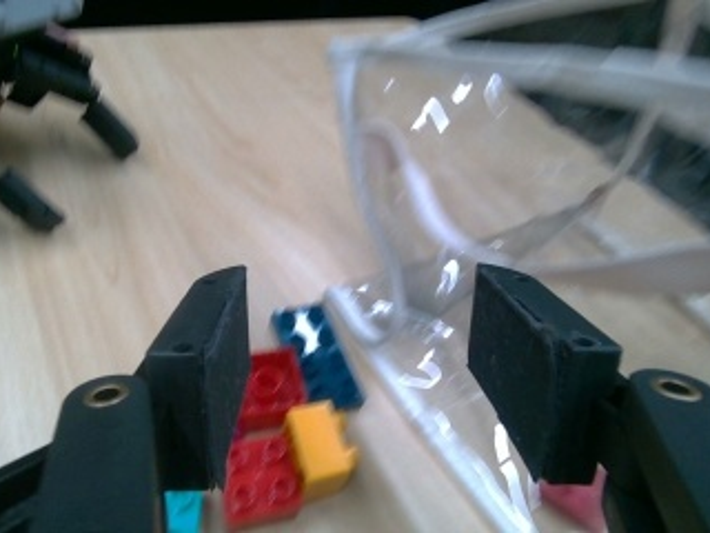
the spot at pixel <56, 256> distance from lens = 26.8 centimetres.
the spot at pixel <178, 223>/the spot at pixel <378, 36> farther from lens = The spot at pixel <378, 36>.
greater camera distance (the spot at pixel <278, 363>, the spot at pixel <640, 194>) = The spot at pixel <640, 194>.
